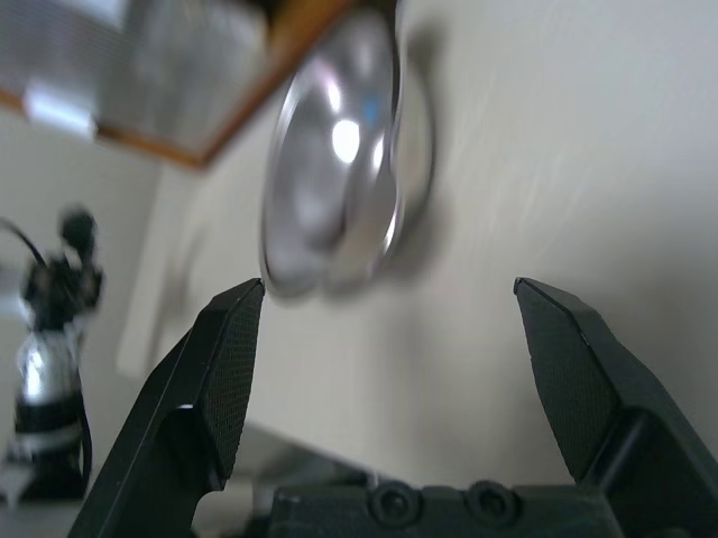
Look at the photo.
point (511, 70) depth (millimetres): 168
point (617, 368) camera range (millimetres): 72
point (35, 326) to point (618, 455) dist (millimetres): 493
